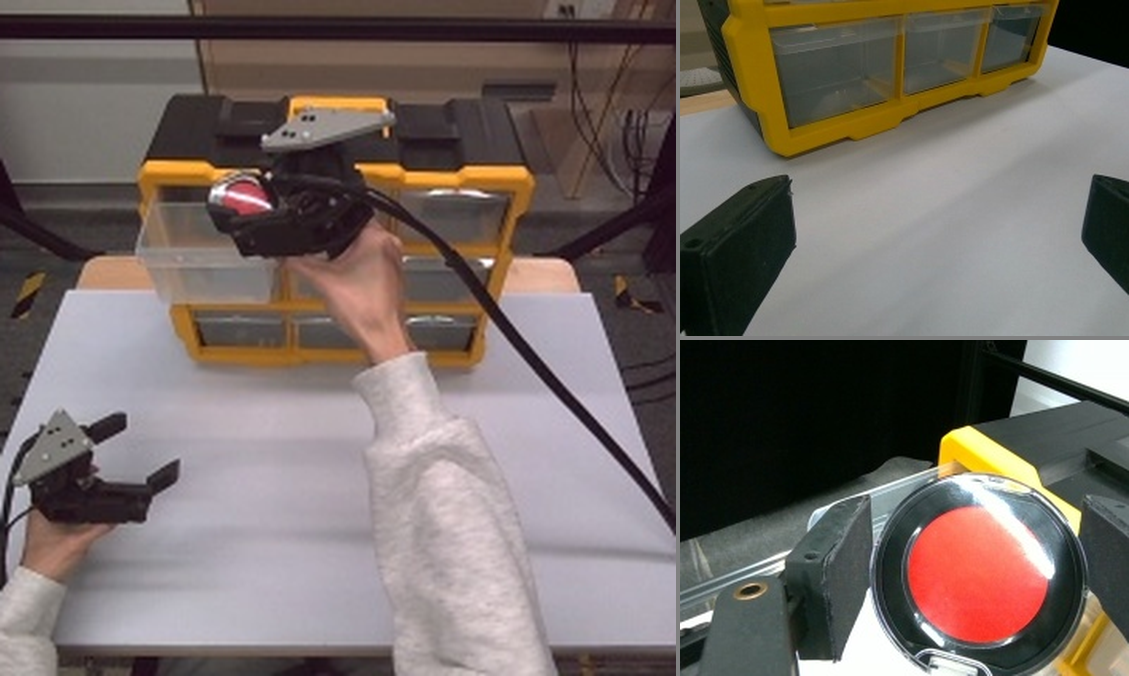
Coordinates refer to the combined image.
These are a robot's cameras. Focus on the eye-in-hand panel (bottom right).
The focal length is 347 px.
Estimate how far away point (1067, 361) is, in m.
1.379
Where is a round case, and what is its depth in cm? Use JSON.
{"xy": [978, 576], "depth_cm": 8.9}
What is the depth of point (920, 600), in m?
0.089
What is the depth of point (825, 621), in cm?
7.1
